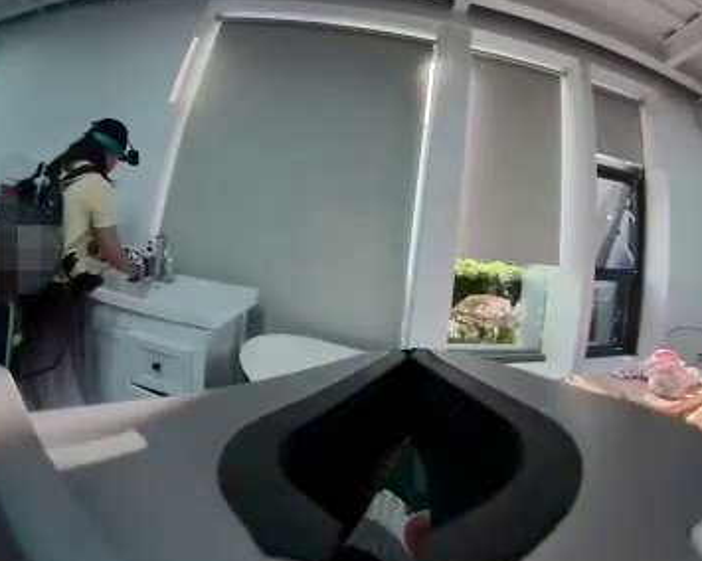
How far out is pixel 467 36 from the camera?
4.557 ft

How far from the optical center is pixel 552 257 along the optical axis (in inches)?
66.01

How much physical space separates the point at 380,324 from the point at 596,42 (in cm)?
245.3

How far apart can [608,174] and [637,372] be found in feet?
5.057

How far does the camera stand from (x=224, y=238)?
1.753m

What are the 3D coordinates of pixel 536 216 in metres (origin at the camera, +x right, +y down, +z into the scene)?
(1.191, -0.373, 1.649)

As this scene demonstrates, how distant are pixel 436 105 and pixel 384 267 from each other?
100.6 centimetres

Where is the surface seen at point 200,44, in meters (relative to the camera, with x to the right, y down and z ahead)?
(-1.108, -1.497, 1.560)

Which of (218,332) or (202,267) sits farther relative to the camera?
(202,267)

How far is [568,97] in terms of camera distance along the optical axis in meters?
1.467

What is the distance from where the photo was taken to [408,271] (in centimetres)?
172.9

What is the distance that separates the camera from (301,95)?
5.380 ft

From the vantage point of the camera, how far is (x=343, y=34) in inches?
61.97

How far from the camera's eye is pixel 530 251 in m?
1.680

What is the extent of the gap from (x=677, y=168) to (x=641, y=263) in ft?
2.740

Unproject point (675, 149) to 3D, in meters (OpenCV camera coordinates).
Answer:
(2.522, -0.880, 1.328)

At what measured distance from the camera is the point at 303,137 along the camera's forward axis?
1.667 meters

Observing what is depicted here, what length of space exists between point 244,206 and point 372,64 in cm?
121.9

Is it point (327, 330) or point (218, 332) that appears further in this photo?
point (327, 330)

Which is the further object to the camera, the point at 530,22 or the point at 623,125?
the point at 623,125

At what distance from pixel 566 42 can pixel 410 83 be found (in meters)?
1.237
